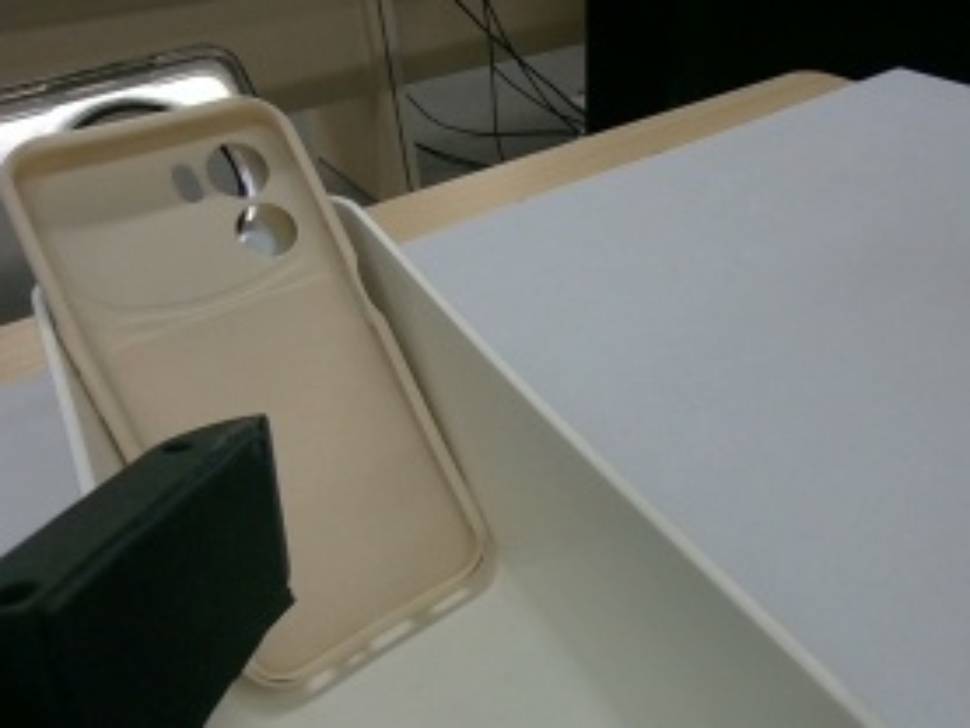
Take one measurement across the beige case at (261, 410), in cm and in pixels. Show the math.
True span ≈ 17.2 cm
Endpoints: (126, 124), (376, 652)
Span in the image = √((376 − 126)² + (652 − 124)²) = 584 px
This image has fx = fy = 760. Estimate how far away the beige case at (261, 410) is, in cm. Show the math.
Distance from the camera = focal length × true span / span in the image = 760 × 17.2 / 584 = 22.4 cm
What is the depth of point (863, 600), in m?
0.243
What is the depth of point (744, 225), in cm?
44.2
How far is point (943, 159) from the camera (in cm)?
50.8
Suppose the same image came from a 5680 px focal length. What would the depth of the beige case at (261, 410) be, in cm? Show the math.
Distance from the camera = focal length × true span / span in the image = 5680 × 17.2 / 584 = 167.3 cm
